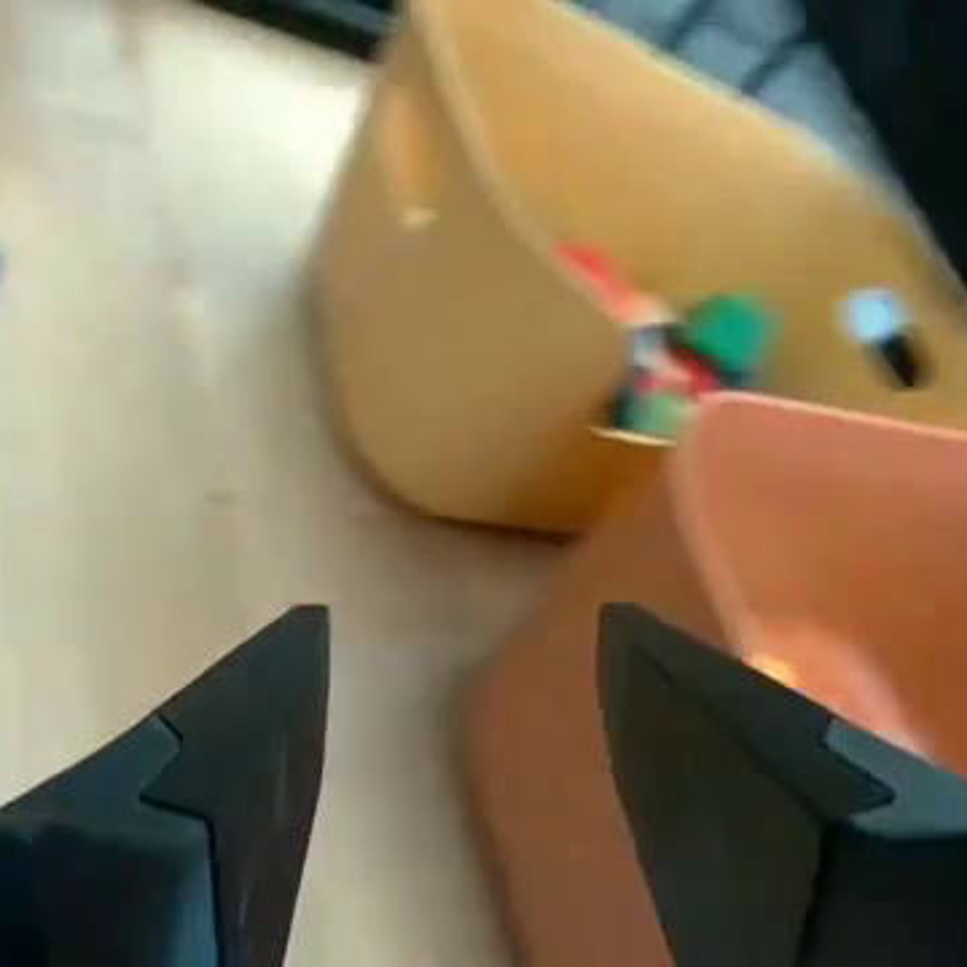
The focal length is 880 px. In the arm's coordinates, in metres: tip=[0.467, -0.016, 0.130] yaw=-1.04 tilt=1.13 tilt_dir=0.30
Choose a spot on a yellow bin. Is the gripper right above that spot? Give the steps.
Yellow bin: pixel (581, 302)
Going straight down, the gripper lands at: (179, 912)
Gap right in the image ≈ 0.053 m
Gap up in the image ≈ 0.121 m
Image right, in the arm's axes = (cos(yaw), sin(yaw)) = (cos(-1.04), sin(-1.04)) = (0.506, -0.862)
Image up, in the arm's axes = (-sin(yaw), cos(yaw)) = (0.862, 0.506)
Move = gap right × image right + gap up × image up = 0.053 × (0.506, -0.862) + 0.121 × (0.862, 0.506) = (0.131, 0.016) m
Goal = tip + move = (0.467, -0.016) + (0.131, 0.016) = (0.598, 0.000) m
Length of the move = √(0.131² + 0.016²) = 0.132 m
Lined up (within 0.02 m)? 0.132 ≥ 0.02, so no
